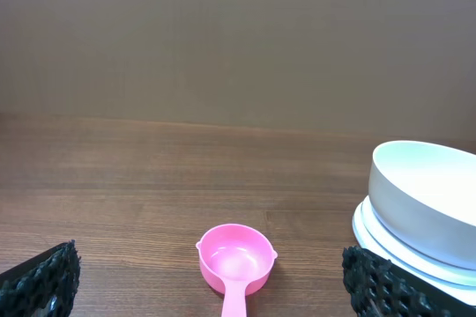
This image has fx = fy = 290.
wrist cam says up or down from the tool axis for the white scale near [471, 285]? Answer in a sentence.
Per the wrist feed, pointing the jaws at the white scale needs a move down.
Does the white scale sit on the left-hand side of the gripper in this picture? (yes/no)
No.
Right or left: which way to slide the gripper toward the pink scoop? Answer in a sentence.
Horizontally, the pink scoop is offset from the gripper to the right.
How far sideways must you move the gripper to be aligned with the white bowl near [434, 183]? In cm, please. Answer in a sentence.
The lateral move that lines the hand up with the white bowl near [434, 183] is 27.2 cm right.
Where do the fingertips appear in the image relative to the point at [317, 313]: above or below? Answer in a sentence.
In the image, the fingertips are above the point at [317, 313].
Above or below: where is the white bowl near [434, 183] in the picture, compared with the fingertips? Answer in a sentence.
In the picture, the white bowl near [434, 183] is above the fingertips.
